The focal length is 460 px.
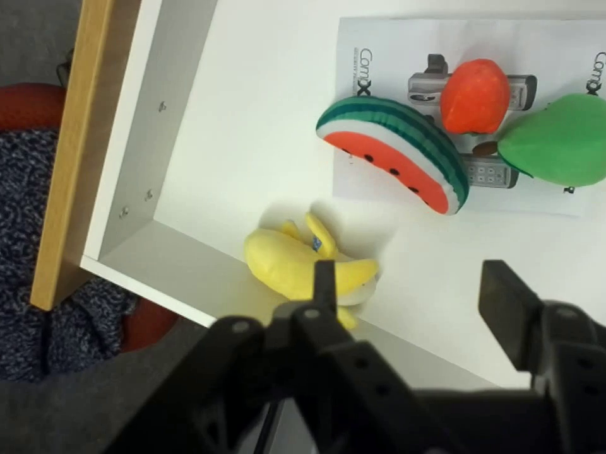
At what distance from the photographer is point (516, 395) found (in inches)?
3.72

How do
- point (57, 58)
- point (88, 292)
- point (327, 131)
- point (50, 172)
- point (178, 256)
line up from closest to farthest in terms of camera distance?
point (327, 131), point (178, 256), point (50, 172), point (88, 292), point (57, 58)

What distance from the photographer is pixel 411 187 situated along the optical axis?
14.61 inches

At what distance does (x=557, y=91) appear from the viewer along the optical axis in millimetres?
350

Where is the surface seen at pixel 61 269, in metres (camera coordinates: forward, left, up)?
(0.395, 0.201, -0.036)

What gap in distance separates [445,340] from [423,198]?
16.8 cm

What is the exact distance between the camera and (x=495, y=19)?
0.345 meters

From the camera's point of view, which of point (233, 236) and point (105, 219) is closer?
point (105, 219)

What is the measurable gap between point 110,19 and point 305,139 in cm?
17.7

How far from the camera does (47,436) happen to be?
182.6 cm

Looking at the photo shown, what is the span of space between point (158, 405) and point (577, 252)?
1.338 feet

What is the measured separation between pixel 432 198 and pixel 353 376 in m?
0.298

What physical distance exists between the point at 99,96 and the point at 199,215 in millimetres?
160

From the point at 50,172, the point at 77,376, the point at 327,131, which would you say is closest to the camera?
the point at 327,131

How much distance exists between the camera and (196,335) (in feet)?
4.758

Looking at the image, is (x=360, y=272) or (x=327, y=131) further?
(x=360, y=272)

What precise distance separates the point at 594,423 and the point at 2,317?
94.6 cm

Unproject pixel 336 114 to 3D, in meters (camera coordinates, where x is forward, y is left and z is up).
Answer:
(0.371, -0.027, 0.091)

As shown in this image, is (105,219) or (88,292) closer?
(105,219)

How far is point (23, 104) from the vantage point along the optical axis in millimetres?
727

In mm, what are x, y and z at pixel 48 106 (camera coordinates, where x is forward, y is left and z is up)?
(729, 391, 185)

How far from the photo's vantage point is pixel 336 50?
1.256 feet

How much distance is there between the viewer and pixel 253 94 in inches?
16.32
